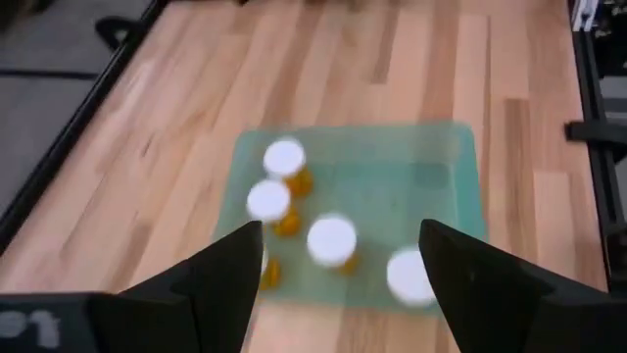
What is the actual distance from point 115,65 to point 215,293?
68.4cm

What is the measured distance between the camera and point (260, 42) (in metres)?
0.559

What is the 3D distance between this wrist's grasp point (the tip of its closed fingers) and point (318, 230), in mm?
198

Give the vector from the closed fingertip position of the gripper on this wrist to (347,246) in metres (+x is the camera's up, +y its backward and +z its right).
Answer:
(-0.042, -0.182, 0.019)

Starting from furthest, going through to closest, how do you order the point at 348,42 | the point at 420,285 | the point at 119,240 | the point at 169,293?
the point at 348,42 > the point at 119,240 > the point at 420,285 > the point at 169,293

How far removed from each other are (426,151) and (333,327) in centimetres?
23.3

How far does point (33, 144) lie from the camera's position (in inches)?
60.52

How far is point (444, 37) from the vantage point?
478mm

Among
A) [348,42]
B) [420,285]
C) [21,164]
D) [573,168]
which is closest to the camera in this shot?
[420,285]

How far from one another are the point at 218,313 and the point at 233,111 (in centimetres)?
45.9

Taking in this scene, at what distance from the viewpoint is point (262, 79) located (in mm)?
514

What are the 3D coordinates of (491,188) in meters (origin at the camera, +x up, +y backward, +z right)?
(-0.010, -0.360, 0.200)

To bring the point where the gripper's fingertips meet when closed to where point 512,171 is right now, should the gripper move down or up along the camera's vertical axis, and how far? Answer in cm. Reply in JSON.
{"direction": "up", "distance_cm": 2.9}

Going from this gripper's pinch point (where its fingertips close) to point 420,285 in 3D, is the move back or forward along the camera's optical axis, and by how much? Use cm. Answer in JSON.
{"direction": "forward", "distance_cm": 15.4}

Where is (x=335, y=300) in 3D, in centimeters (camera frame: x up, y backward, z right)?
(-12.9, -33.8, 2.1)

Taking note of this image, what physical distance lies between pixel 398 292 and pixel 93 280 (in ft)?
1.276

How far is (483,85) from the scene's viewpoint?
16.71 inches

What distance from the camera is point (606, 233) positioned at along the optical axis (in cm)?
30.7

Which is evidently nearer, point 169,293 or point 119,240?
point 169,293

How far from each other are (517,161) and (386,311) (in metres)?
0.230

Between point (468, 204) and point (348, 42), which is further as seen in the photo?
point (348, 42)

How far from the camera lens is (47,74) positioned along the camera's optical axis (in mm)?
1806

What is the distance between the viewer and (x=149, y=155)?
1.608ft

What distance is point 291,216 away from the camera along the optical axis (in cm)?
36.5

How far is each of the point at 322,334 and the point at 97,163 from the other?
0.442 m

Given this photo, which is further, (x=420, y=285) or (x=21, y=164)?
(x=21, y=164)

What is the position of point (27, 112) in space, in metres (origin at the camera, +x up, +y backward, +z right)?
(0.360, -1.672, -1.535)
